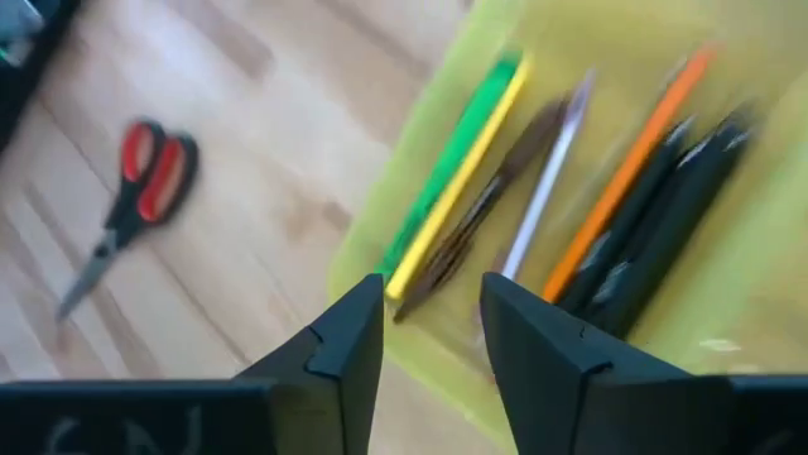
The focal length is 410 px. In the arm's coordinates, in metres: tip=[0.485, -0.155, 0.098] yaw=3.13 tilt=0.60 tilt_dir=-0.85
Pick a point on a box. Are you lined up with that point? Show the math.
Box: at (518, 259)
Spot straight below the gripper: (510, 277)
Gap right in the picture ≈ 0.004 m
Gap up in the picture ≈ 0.009 m
Picture right, in the arm's axes = (cos(yaw), sin(yaw)) = (cos(3.13), sin(3.13)) = (-1.000, 0.012)
Picture up, in the arm's axes = (-sin(yaw), cos(yaw)) = (-0.012, -1.000)
Move = gap right × picture right + gap up × picture up = 0.004 × (-1.000, 0.012) + 0.009 × (-0.012, -1.000) = (-0.004, -0.009) m
New position = tip + move = (0.485, -0.155) + (-0.004, -0.009) = (0.481, -0.164) m
Distance to move = √((-0.004)² + (-0.009)²) = 0.010 m
Lined up (within 0.02 m)? 0.010 < 0.02, so yes
